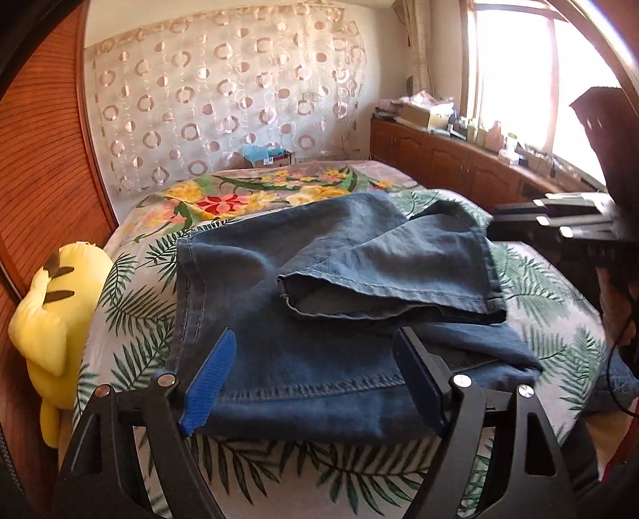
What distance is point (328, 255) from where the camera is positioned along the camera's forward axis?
0.197 metres

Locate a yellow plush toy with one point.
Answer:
(52, 319)

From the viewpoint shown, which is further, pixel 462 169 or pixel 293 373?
pixel 462 169

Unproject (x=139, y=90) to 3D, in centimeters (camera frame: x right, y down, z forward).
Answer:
(-122.3, -125.3, 105.8)

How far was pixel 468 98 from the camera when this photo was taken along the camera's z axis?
1208 mm

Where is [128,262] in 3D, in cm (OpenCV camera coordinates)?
(-26.1, -1.0, 28.0)

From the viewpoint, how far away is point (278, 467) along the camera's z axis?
119 millimetres

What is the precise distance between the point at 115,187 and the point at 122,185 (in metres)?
0.068

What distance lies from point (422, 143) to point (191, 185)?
1.468 m

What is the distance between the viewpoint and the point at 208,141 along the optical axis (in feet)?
5.033

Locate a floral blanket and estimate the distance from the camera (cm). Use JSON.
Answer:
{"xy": [240, 196], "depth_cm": 102.7}

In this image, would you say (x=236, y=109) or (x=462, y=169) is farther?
(x=236, y=109)

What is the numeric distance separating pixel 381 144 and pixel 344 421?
2.112 meters

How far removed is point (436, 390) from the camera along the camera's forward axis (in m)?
0.066

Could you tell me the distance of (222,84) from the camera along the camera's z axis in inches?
51.43

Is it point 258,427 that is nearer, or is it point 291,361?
point 258,427

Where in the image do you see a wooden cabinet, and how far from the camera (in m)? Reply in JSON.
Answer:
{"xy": [439, 156], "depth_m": 1.333}

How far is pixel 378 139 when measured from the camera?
1835 mm

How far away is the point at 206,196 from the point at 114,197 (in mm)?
1215

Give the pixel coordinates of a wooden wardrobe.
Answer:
[40,160]

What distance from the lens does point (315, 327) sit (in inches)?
6.63
